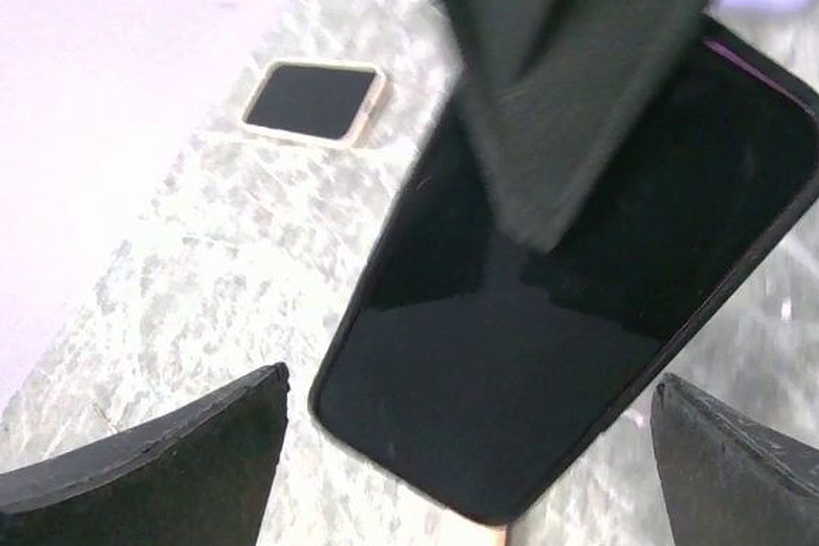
**Question:** How far do the fingertips need to slide left or right to match up with the phone near (502, 346)?
**Answer:** right: 0.8 cm

**Question:** depth of the phone near (502, 346)
**Answer:** 15.9 cm

